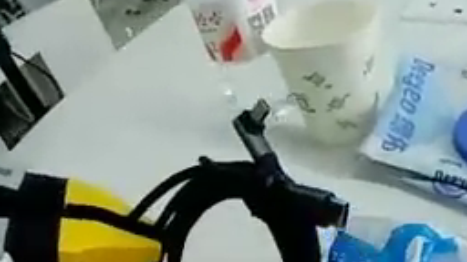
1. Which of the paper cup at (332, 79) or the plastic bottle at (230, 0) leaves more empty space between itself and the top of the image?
The paper cup
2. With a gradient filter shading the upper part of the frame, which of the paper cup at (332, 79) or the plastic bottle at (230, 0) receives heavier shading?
The plastic bottle
